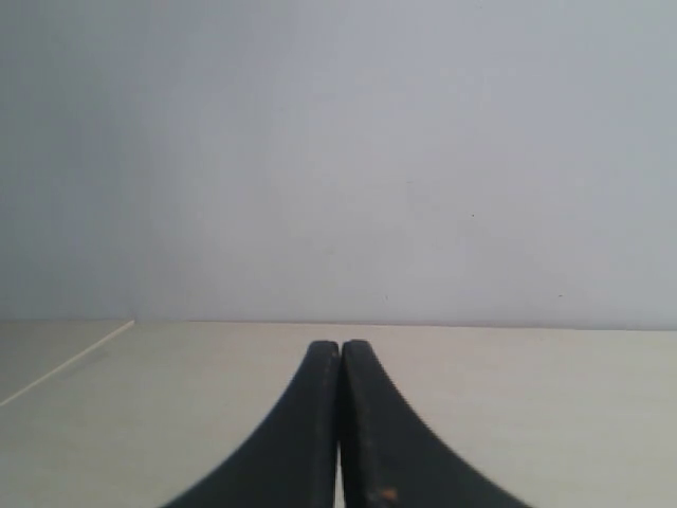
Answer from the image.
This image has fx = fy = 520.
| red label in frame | No. |
| table pixel | (550, 414) |
